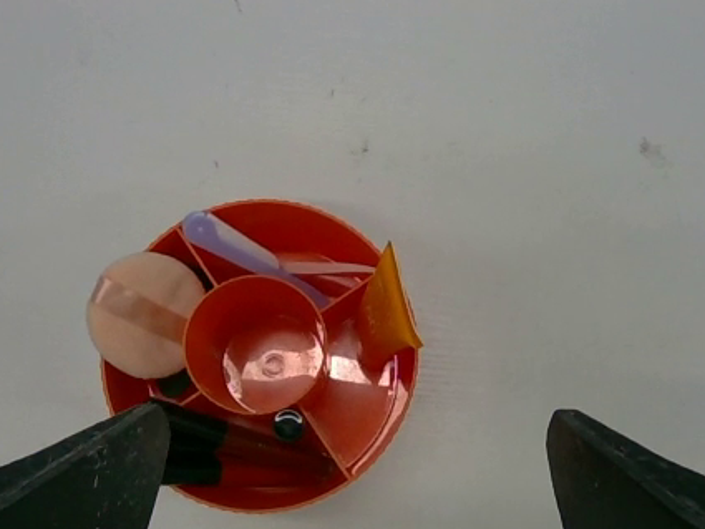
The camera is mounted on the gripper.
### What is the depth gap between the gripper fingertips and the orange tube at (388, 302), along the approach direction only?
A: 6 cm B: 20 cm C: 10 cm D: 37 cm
C

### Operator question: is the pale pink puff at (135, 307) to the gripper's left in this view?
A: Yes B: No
A

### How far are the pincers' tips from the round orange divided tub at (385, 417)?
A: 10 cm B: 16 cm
B

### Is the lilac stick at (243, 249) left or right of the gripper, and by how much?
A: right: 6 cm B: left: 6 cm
B

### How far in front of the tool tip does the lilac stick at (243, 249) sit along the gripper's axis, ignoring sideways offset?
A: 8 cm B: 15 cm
B

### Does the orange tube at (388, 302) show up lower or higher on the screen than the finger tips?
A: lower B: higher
B

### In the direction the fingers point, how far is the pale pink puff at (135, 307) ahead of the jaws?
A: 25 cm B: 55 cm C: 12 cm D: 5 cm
C

